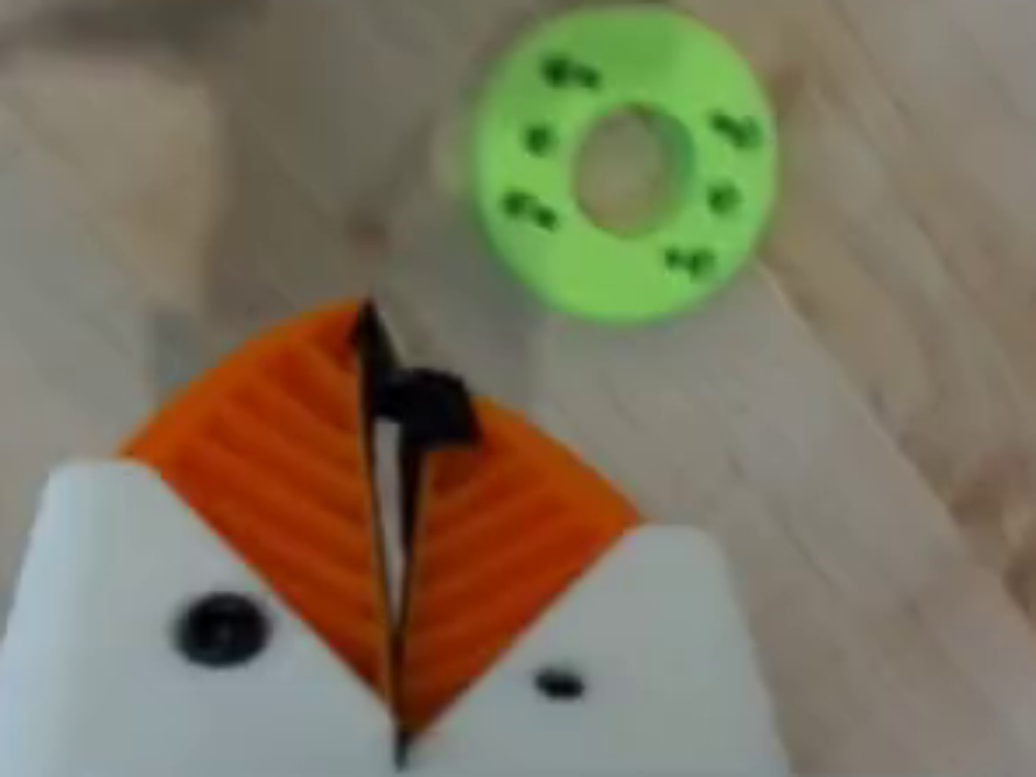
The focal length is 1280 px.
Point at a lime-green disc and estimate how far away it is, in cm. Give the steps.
Pixel: (603, 61)
Edges: (624, 8), (624, 320)
Span in pixels = 320 - 8 = 312 px
Physical span ≈ 8.7 cm
Distance from the camera = focal length · physical span / span in pixels = 1280 · 8.7 / 312 = 35.7 cm
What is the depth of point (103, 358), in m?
0.368
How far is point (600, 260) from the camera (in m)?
0.362
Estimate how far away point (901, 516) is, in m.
0.418
